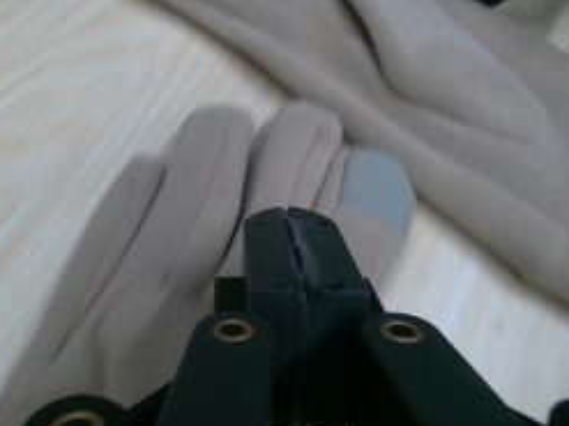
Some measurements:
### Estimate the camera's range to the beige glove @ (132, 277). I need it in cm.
11.7 cm.

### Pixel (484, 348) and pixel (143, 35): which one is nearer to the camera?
Pixel (484, 348).

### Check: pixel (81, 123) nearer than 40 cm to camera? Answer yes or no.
Yes.

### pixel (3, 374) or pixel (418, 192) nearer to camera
Pixel (3, 374).

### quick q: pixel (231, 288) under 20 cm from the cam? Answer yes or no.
Yes.

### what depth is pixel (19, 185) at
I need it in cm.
14.0 cm.

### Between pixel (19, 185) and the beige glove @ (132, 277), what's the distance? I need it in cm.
5.3 cm.

